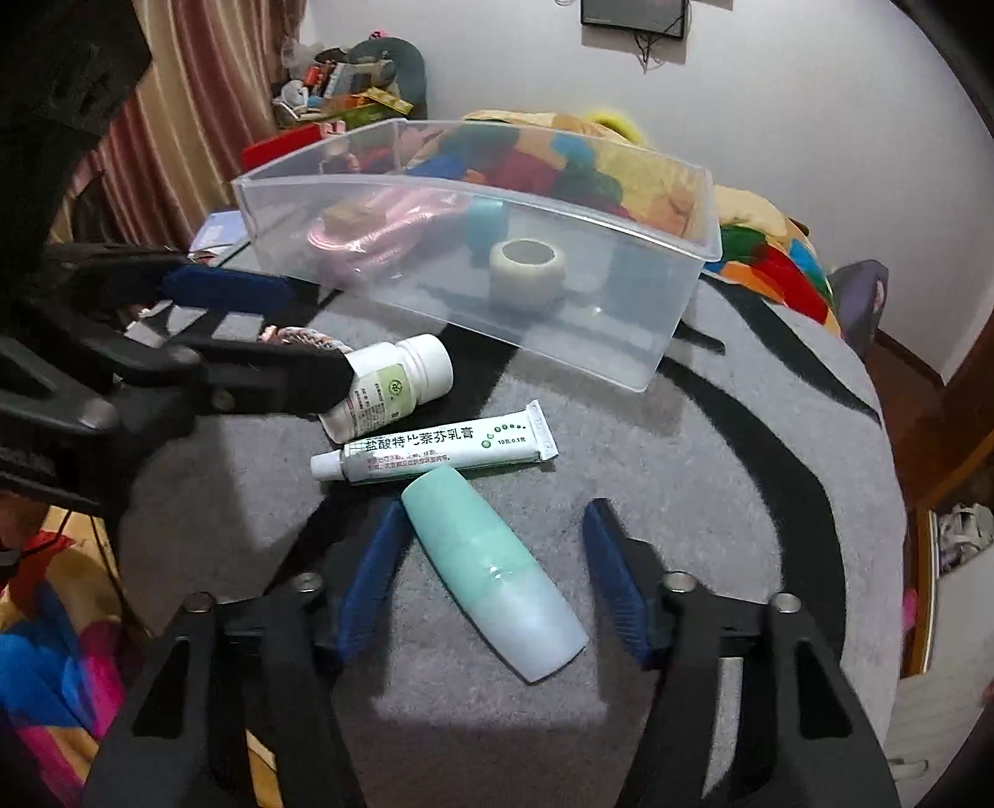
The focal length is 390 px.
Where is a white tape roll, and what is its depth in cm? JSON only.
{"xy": [527, 267], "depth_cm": 13.7}
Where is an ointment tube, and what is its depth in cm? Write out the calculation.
Location: (436, 450)
Edges: (319, 479), (549, 429)
Apparent span = √((549 − 319)² + (479 − 429)²) = 235 px
Actual span ≈ 8.2 cm
Depth = focal length × actual span ÷ apparent span = 390 × 8.2 ÷ 235 = 13.6 cm
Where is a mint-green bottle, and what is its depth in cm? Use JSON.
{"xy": [497, 572], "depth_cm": 9.7}
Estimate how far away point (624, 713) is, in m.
0.080
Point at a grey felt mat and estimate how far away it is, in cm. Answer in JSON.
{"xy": [715, 496], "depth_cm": 12.3}
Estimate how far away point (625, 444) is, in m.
0.139
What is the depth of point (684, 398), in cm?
15.3
